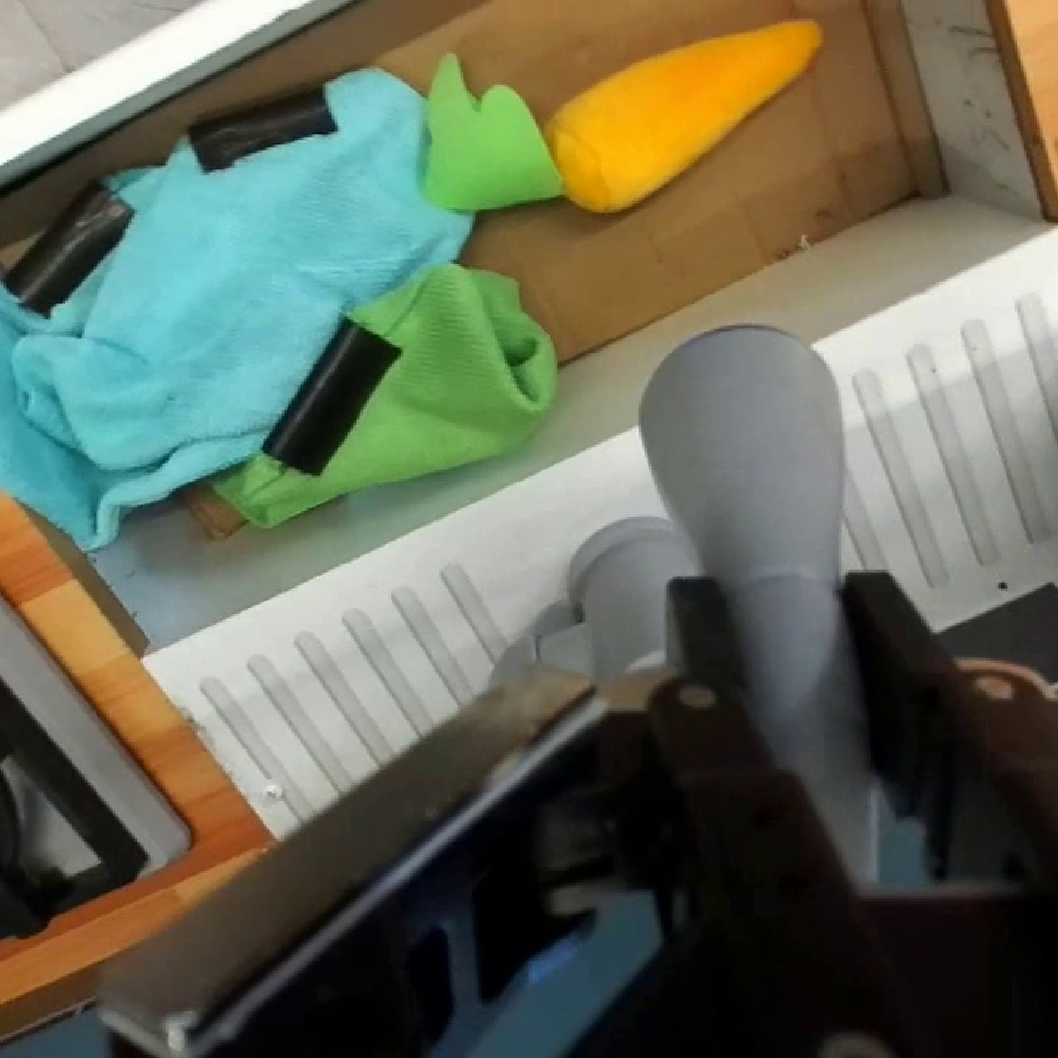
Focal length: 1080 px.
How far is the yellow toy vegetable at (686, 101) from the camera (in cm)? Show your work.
True size ~ 3.5 cm
Edge pixels: (657, 55), (715, 146)
Size in pixels = sqrt((715 - 657)**2 + (146 - 55)**2) = 108 px
Distance = focal length * true size / size in pixels = 1080 * 3.5 / 108 = 35.0 cm
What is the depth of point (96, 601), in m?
0.363
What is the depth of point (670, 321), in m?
0.410
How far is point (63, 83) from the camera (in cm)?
29.5
